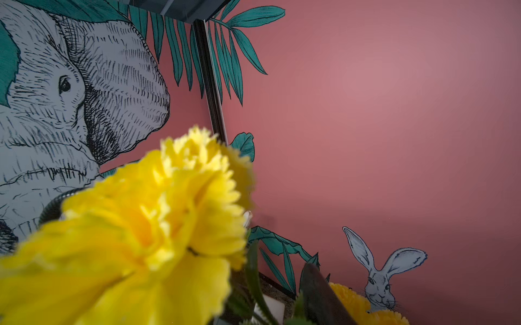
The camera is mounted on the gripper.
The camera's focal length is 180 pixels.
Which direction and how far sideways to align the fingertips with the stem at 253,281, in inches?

left 0.1 in

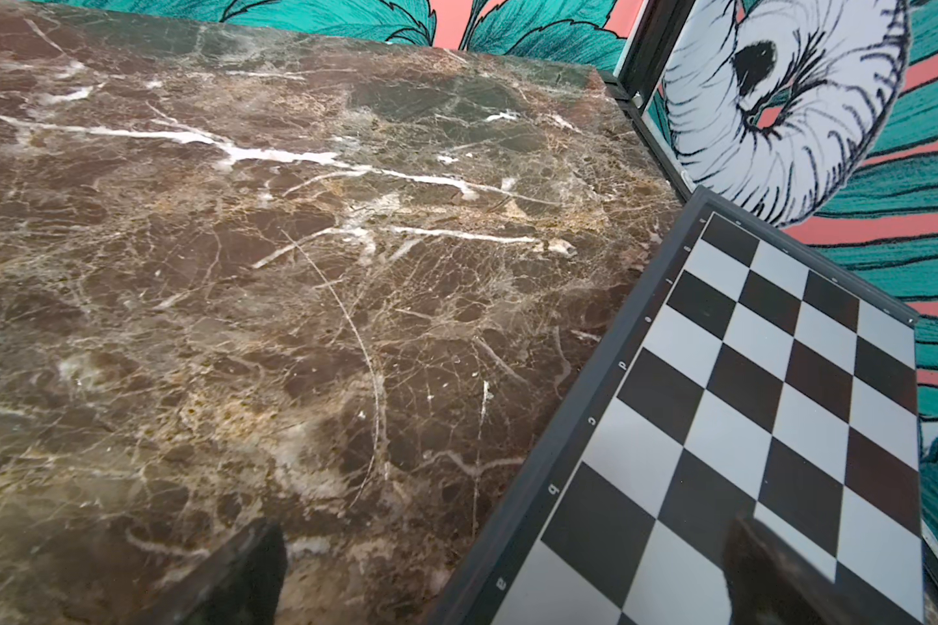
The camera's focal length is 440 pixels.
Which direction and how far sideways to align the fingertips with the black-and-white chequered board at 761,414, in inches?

right 3.9 in

